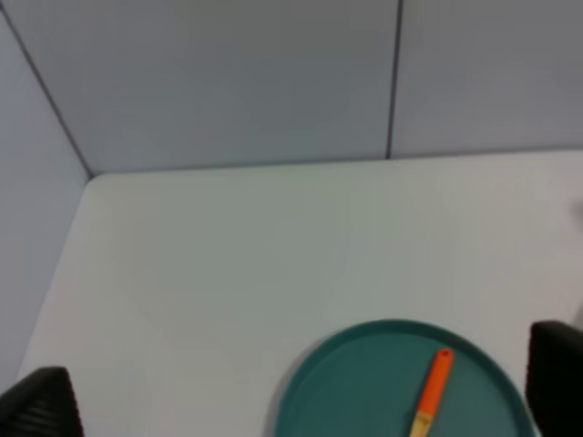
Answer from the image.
Length of the straight line joining the spot at pixel (345, 245) and the spot at pixel (59, 338) in metres? Roughly is fine. Use a full sentence.
A straight line from the spot at pixel (345, 245) to the spot at pixel (59, 338) would be 0.32 metres long.
The spot at pixel (27, 200) and the spot at pixel (452, 15): distance in metres? Roughly is fine. Use a full sentence.
The real-world distance between the spot at pixel (27, 200) and the spot at pixel (452, 15) is approximately 0.50 metres.
Distance from camera to the spot at pixel (260, 78): does it exceed 0.3 metres?
Yes.
How far is the spot at pixel (27, 200) from where the picture was taken in metres? Roughly is fine. Use a full sentence.
The camera is separated from the spot at pixel (27, 200) by 0.62 metres.
Any idea how far the spot at pixel (260, 78) is from the spot at pixel (295, 391) in metres? Roughly is fine. Use a full sentence.
The straight-line distance between the spot at pixel (260, 78) and the spot at pixel (295, 391) is 0.35 metres.
Need the farther of the spot at pixel (295, 391) and the spot at pixel (175, 247) from the camera. Use a full sentence.
Of the spot at pixel (295, 391) and the spot at pixel (175, 247), the one with the larger depth is the spot at pixel (175, 247).
Give me the range from the camera to the spot at pixel (345, 245). Answer in metres. Roughly is fine. Use a full sentence.
The spot at pixel (345, 245) has a depth from the camera of 0.64 metres.
Along the viewing direction, how far away is the spot at pixel (452, 15) in metres? Roughly is fine. Use a full sentence.
The spot at pixel (452, 15) is at a depth of 0.59 metres.
